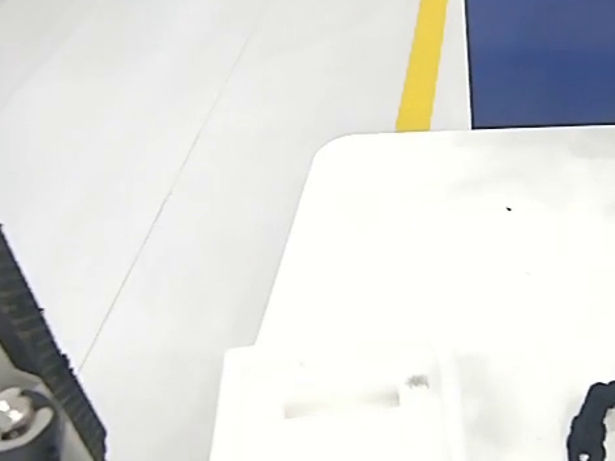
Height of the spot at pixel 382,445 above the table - 0.031 m.
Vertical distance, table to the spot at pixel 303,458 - 0.031 m.
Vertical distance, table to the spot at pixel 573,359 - 0.000 m.
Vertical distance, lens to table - 0.485 m.
